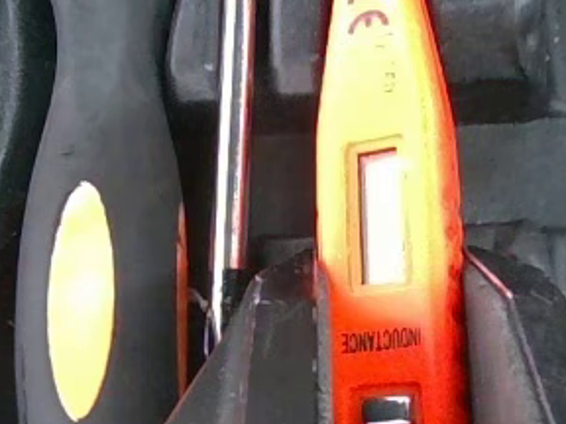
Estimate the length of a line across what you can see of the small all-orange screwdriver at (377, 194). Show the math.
Physical size ≈ 1.8 cm
Edge pixels: (318, 197), (459, 190)
Size in pixels = √((459 − 318)² + (197 − 190)²) = 141 px
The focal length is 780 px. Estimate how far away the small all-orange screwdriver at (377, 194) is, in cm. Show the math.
Distance from the camera = focal length × physical size ÷ size in pixels = 780 × 1.8 ÷ 141 = 10.0 cm
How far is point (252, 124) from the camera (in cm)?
12.1
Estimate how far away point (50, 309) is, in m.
0.105
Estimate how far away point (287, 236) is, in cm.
11.9
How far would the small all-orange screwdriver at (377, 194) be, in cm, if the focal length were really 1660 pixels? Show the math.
Distance from the camera = focal length × physical size ÷ size in pixels = 1660 × 1.8 ÷ 141 = 21.2 cm
